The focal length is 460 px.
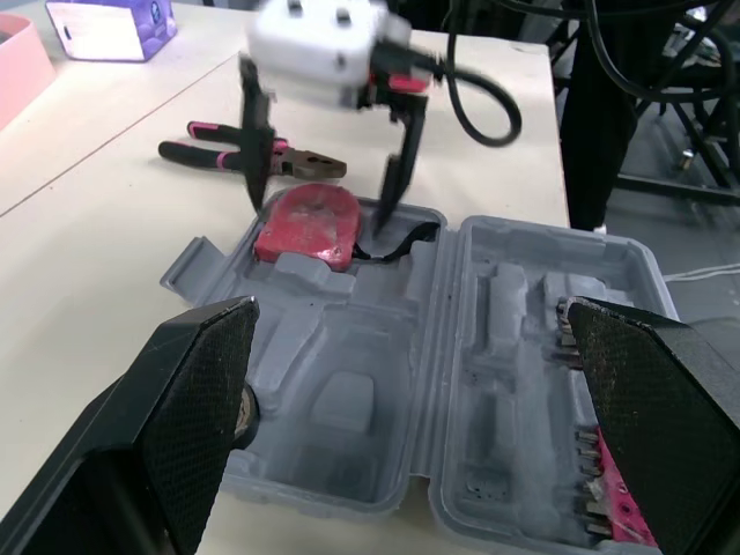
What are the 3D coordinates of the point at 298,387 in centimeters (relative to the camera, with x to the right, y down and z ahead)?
(-3.4, 5.3, 21.4)

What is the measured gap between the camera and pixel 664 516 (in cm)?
6.9

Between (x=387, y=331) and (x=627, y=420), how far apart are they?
0.544 feet

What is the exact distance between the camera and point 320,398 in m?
0.210

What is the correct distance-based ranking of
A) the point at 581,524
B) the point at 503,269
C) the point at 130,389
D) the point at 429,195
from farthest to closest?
the point at 429,195 > the point at 503,269 > the point at 581,524 > the point at 130,389

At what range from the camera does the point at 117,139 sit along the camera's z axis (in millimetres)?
409

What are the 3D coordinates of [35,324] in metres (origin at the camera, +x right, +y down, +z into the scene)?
(-0.185, 0.027, 0.247)

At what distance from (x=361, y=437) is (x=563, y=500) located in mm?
87

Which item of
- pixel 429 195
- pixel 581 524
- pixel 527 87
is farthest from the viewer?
pixel 527 87

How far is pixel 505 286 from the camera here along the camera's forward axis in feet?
0.861

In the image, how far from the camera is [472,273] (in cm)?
27.0

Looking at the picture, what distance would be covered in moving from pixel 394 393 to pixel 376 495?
0.049 m

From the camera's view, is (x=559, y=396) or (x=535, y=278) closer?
(x=559, y=396)

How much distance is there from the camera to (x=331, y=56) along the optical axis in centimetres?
17.6

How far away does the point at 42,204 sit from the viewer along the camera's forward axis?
1.092 feet

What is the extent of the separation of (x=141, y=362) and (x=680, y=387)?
7.9 cm

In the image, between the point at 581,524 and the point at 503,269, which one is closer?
the point at 581,524

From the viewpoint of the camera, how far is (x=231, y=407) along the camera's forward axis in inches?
3.39

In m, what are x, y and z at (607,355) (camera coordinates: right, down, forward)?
(0.045, 0.015, 0.086)

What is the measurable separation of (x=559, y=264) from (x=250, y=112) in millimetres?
205

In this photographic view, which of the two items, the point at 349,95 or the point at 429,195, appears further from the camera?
the point at 429,195

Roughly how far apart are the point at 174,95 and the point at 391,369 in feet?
1.369

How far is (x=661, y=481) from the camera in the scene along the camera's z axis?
0.227ft
